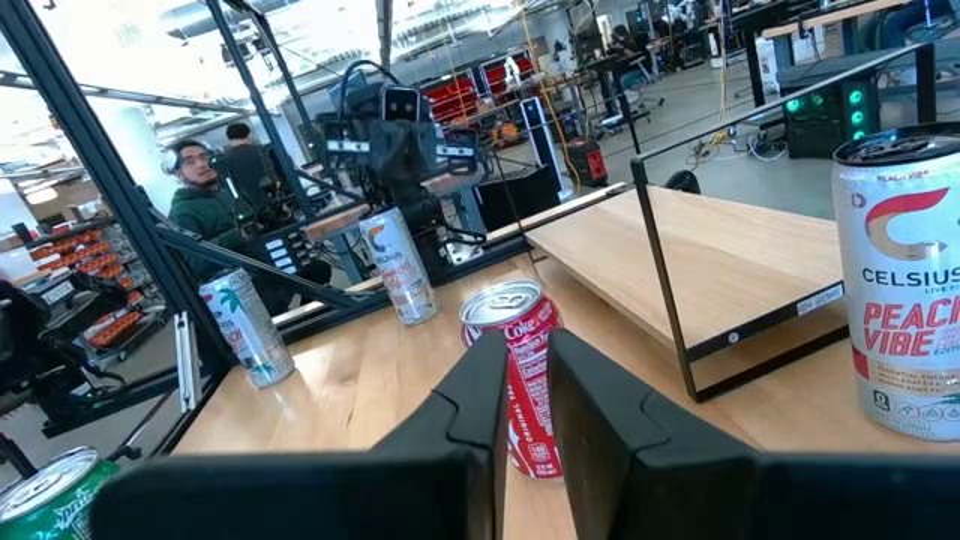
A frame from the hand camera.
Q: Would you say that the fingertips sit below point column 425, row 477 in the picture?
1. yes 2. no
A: 2
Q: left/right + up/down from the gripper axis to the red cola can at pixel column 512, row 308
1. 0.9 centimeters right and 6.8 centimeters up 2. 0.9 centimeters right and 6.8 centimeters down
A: 2
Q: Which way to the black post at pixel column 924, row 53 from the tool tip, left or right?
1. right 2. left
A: 1
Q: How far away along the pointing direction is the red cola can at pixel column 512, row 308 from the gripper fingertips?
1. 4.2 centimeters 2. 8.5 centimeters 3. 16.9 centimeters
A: 3
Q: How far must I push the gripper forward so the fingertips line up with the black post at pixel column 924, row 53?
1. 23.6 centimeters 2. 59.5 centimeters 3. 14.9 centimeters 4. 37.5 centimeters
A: 1
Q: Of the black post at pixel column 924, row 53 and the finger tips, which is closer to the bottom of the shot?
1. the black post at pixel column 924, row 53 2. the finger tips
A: 2
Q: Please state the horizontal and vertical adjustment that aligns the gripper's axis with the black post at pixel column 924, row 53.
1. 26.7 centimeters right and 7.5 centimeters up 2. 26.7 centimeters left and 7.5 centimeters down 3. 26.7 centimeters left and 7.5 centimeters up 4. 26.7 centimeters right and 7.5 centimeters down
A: 1
